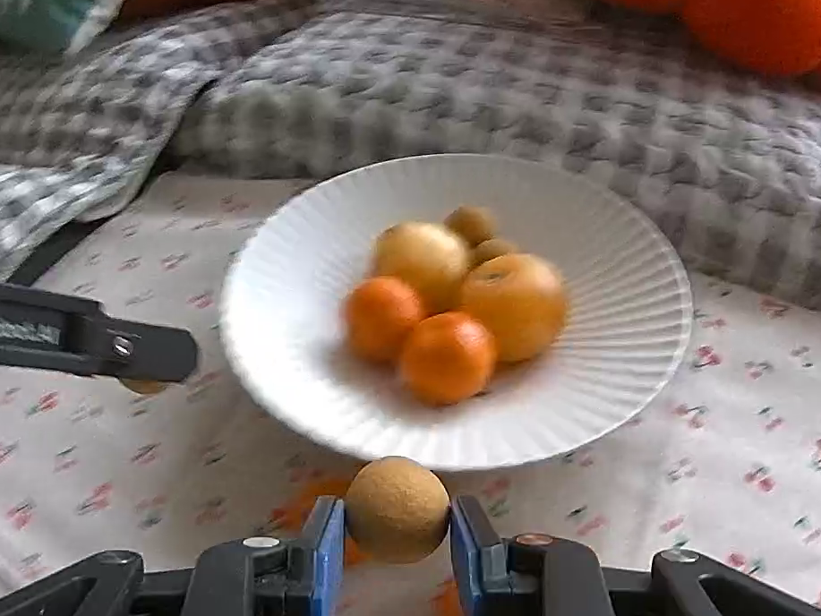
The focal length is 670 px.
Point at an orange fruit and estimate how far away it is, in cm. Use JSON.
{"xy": [448, 358], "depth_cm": 26.5}
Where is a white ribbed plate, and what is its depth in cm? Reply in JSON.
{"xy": [622, 342], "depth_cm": 28.0}
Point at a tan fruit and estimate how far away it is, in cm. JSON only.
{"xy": [513, 294], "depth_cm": 28.1}
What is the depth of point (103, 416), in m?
0.31
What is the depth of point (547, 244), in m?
0.34
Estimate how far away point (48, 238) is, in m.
0.40
